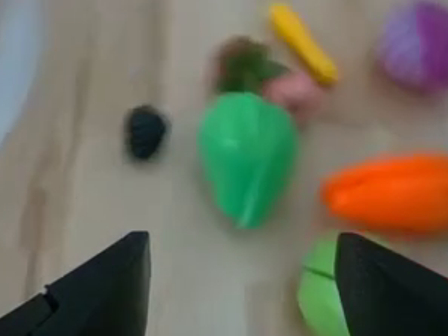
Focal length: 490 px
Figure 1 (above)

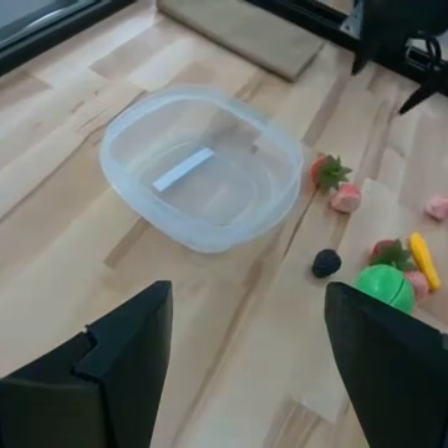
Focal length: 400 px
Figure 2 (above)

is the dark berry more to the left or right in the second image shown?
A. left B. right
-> B
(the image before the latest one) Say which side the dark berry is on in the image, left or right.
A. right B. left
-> B
